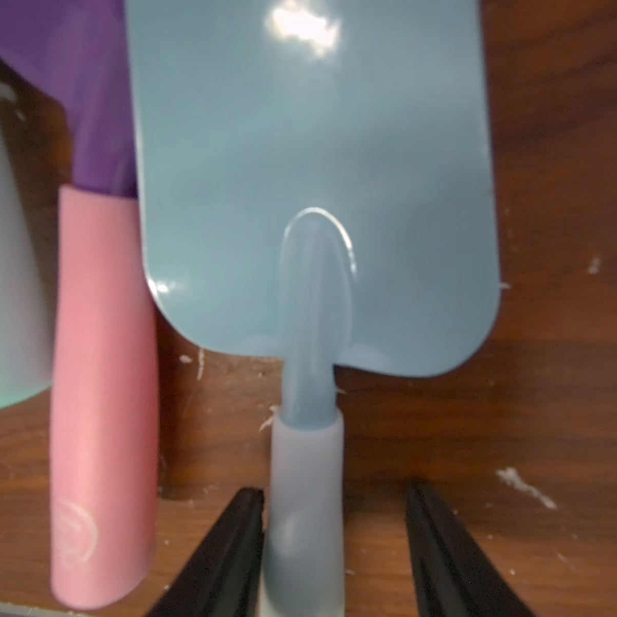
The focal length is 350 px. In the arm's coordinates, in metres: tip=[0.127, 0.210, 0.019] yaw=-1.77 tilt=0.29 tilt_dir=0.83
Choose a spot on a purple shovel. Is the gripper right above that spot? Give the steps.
Purple shovel: pixel (59, 41)
Spot straight below the gripper: (338, 510)
Error right in the picture: about -0.058 m
Error up in the picture: about 0.104 m
Picture right, in the arm's axes = (cos(yaw), sin(yaw)) = (cos(-1.77), sin(-1.77)) = (-0.198, -0.980)
Picture up, in the arm's axes = (-sin(yaw), cos(yaw)) = (0.980, -0.198)
Move = error right * picture right + error up * picture up = -0.058 * (-0.198, -0.980) + 0.104 * (0.980, -0.198) = (0.113, 0.036) m
Goal = tip + move = (0.127, 0.210) + (0.113, 0.036) = (0.240, 0.246) m
Length of the move = sqrt(0.113^2 + 0.036^2) = 0.119 m
Lined up (within 0.02 m)? 0.119 >= 0.02, so no
